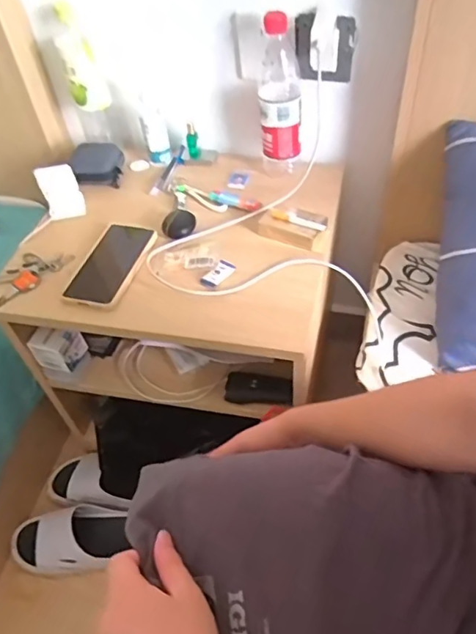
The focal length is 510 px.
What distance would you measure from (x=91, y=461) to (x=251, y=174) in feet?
2.120

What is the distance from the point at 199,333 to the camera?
25.76 inches

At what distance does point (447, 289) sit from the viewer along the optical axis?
0.682 metres

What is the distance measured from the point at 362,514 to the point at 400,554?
4.1 cm

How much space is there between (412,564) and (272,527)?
11.1 centimetres

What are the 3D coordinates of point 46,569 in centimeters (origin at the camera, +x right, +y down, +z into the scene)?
(-33.8, 45.1, 87.9)

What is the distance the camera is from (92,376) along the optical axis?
2.818 ft

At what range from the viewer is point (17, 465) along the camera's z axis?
0.992 m

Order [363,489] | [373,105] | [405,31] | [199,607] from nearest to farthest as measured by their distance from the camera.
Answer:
[199,607], [363,489], [405,31], [373,105]

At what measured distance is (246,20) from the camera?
0.792 meters

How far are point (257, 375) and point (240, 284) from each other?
0.174 m

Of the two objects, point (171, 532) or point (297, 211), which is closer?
point (171, 532)

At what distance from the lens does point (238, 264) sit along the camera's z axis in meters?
0.750

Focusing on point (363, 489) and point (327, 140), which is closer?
point (363, 489)

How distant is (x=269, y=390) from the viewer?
0.780 meters

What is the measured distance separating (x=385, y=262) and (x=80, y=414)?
633mm

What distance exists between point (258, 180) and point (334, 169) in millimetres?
137

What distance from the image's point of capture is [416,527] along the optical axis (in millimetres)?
366

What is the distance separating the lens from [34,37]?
0.920 metres

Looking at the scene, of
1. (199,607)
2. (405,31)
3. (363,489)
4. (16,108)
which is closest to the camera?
(199,607)

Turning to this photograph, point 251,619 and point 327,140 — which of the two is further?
point 327,140

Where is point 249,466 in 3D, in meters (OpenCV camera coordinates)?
(0.011, 0.134, 0.437)

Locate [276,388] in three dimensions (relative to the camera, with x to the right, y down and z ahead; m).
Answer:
(0.062, 0.114, 0.781)
